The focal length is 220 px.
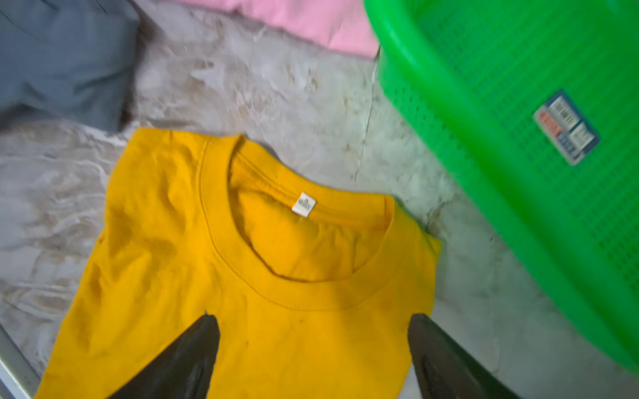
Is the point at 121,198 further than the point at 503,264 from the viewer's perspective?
No

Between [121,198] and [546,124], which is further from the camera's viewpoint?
[546,124]

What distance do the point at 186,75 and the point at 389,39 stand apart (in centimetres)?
17.3

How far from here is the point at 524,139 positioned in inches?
7.55

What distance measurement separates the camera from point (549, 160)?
7.58 inches

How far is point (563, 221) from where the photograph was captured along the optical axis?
0.097 m

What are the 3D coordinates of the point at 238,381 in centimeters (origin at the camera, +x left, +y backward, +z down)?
(6.2, -18.1, 13.8)

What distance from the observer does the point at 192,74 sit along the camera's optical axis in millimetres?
191

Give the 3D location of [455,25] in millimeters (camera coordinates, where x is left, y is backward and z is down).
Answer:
(-121, -192, -139)

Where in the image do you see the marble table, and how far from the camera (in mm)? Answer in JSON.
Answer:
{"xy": [276, 86], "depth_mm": 193}

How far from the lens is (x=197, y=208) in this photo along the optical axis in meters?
0.175

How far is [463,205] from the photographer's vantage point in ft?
0.644

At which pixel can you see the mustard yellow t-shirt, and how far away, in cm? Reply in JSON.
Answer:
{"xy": [242, 276], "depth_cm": 18.1}

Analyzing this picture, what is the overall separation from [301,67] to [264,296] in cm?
18.2

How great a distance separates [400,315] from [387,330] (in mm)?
16

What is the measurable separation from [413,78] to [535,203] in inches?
2.90

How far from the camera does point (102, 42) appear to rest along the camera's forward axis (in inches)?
6.68

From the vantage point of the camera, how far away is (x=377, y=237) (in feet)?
0.614

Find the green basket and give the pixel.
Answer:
[433,121]
